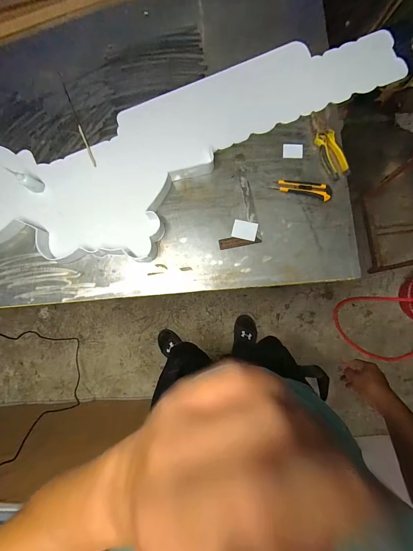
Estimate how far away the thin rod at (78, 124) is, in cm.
78.9
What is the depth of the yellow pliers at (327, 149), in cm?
72.0
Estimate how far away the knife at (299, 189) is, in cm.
71.5
